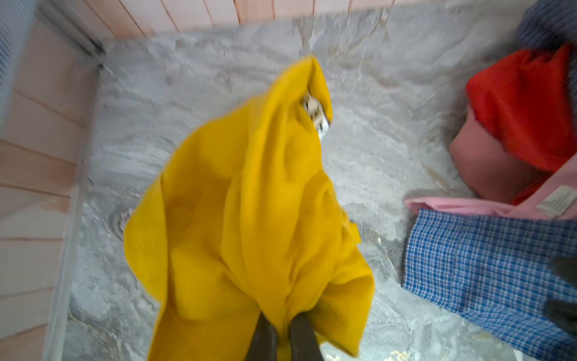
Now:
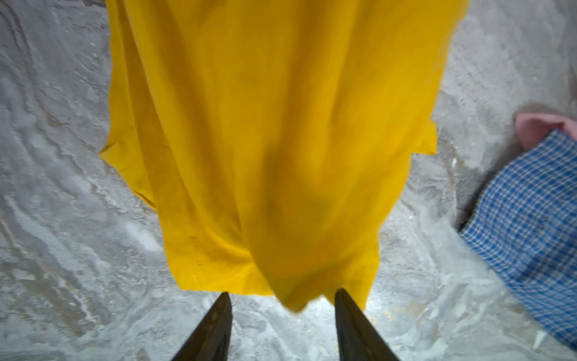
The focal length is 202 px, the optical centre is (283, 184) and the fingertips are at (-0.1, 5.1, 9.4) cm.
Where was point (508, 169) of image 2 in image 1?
[412, 235]
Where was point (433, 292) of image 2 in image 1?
[408, 338]
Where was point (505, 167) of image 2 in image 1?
[410, 234]
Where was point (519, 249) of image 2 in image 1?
[447, 287]
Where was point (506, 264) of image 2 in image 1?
[444, 301]
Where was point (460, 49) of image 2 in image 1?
[354, 179]
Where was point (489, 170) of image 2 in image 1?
[405, 237]
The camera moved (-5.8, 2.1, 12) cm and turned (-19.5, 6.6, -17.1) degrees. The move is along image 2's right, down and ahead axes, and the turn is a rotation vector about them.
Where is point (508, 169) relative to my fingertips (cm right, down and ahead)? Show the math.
In image 1: (412, 235)
Lens distortion: small
Corrected for the turn = (412, 235) rotated by (19.5, -6.6, 17.1) degrees = (368, 194)
Parallax in x = 368 - 508 = -140 px
Pixels from centre = 368 - 283 = 85 px
Depth = (focal length * move right - pixels from centre * move ahead) / parallax = (202 * (-5.8) - 85 * 12) / (-140) = (-1171.6 - 1020) / (-140) = -2191.6 / (-140) = 15.7 cm
Right of the camera = (x - centre x) * depth / focal length = (508 - 283) * 15.7 / 202 = 17.5 cm
Down from the camera = (y - centre y) * depth / focal length = (169 - 184) * 15.7 / 202 = -1.2 cm
From the fingertips = (right, down, depth) - fingertips = (17.5, -1.2, 15.7) - (-0.1, 5.1, 9.4) = (17.6, -6.3, 6.3) cm
If I closed now, would that point be between the fingertips? no
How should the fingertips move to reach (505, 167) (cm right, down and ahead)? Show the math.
In image 1: (410, 234)
Lens distortion: small
Corrected for the turn = (410, 234) rotated by (19.5, -6.6, 17.1) degrees = (366, 192)
Parallax in x = 366 - 505 = -139 px
Pixels from centre = 366 - 283 = 83 px
Depth = (focal length * move right - pixels from centre * move ahead) / parallax = (202 * (-5.8) - 83 * 12) / (-139) = (-1171.6 - 996) / (-139) = -2167.6 / (-139) = 15.6 cm
Right of the camera = (x - centre x) * depth / focal length = (505 - 283) * 15.6 / 202 = 17.1 cm
Down from the camera = (y - centre y) * depth / focal length = (167 - 184) * 15.6 / 202 = -1.3 cm
From the fingertips = (right, down, depth) - fingertips = (17.1, -1.3, 15.6) - (-0.1, 5.1, 9.4) = (17.2, -6.4, 6.2) cm
If I closed now, would that point be between the fingertips? no
